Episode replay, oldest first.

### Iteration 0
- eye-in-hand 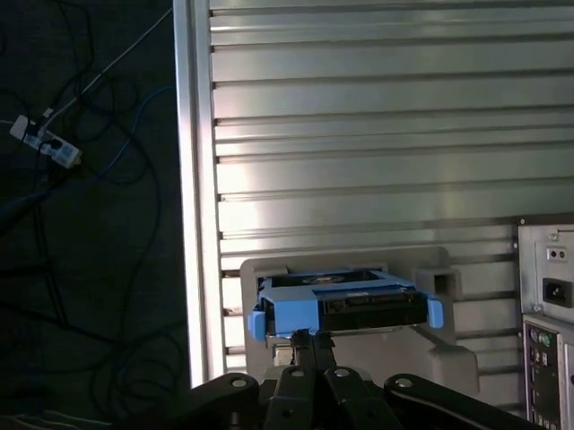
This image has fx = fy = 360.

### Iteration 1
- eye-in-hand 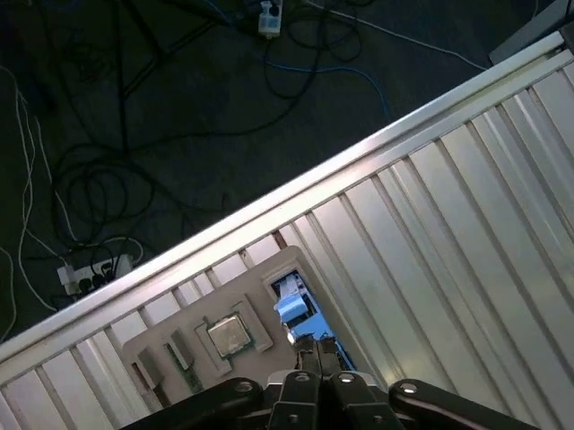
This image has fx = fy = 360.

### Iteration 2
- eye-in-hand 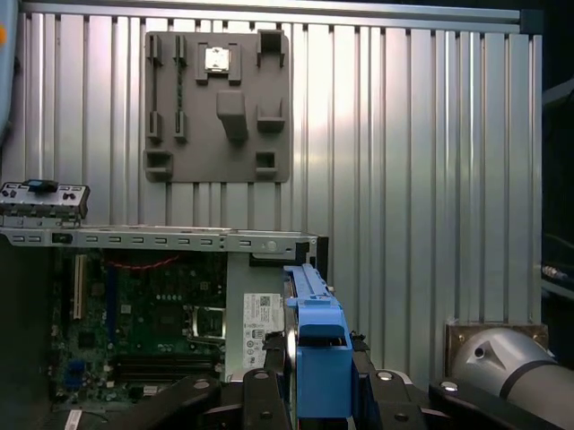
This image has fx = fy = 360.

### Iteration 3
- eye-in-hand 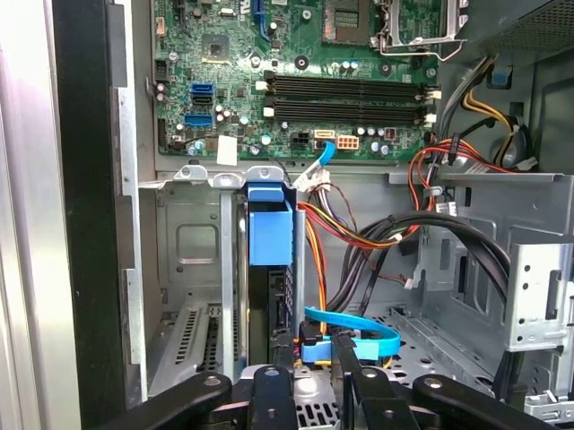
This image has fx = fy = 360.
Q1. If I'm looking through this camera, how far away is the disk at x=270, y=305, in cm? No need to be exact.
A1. 18

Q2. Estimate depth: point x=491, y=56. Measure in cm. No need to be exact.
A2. 31

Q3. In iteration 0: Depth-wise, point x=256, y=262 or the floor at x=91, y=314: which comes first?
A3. point x=256, y=262

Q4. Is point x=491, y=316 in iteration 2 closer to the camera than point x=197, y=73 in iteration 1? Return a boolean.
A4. true

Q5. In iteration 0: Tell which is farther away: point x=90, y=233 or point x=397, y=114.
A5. point x=90, y=233

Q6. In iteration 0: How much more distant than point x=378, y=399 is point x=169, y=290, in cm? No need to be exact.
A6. 107

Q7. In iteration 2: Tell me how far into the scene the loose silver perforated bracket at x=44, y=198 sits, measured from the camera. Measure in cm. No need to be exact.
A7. 38

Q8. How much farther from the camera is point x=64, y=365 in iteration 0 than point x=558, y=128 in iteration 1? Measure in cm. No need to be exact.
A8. 76

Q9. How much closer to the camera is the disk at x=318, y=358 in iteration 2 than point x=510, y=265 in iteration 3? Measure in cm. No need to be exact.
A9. 6

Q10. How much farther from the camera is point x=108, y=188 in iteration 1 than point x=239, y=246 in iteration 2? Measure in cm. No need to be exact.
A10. 82

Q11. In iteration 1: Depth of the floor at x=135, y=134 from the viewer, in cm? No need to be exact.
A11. 117

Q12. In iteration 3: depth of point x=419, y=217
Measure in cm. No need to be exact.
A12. 28

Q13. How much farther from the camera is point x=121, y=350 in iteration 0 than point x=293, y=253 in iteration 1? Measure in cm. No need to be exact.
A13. 79

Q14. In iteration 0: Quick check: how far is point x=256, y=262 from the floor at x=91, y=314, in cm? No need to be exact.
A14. 103

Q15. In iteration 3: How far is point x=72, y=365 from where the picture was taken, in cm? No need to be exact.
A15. 33

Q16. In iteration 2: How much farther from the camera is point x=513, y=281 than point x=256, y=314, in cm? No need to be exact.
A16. 18

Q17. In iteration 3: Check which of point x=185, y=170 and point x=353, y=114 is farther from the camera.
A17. point x=353, y=114

